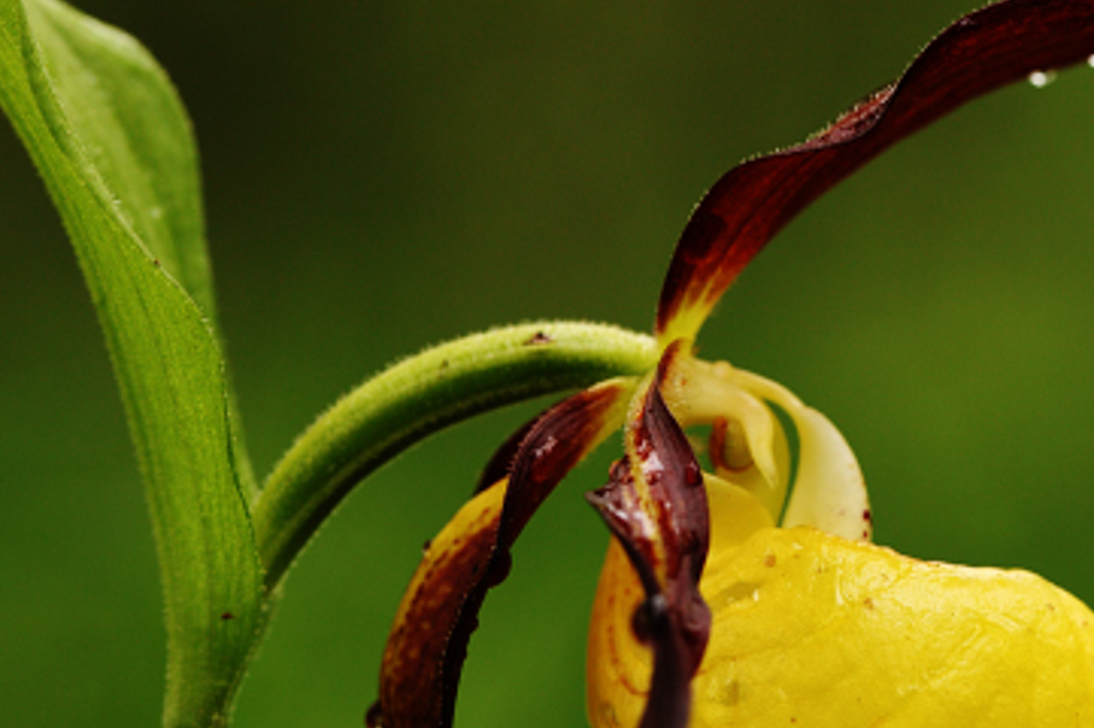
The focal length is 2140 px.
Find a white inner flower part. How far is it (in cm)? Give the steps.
Position in the image: (768, 447)
Edge pixels: (674, 368), (868, 529)
Apparent size = √((868 − 674)² + (529 − 368)²) = 252 px
Actual size ≈ 1.4 cm
Depth = focal length × actual size ÷ apparent size = 2140 × 1.4 ÷ 252 = 11.9 cm
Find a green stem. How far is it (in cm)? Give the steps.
Position in the image: (425, 414)
Edge pixels: (253, 511), (647, 335)
Apparent size = √((647 − 253)² + (511 − 335)²) = 432 px
Actual size ≈ 2.2 cm
Depth = focal length × actual size ÷ apparent size = 2140 × 2.2 ÷ 432 = 10.9 cm
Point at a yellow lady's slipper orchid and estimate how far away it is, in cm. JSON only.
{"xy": [816, 626], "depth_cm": 10.7}
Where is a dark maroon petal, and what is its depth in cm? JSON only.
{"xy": [986, 71], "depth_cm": 11.4}
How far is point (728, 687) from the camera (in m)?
0.107
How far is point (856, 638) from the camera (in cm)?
10.6
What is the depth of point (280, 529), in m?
0.111
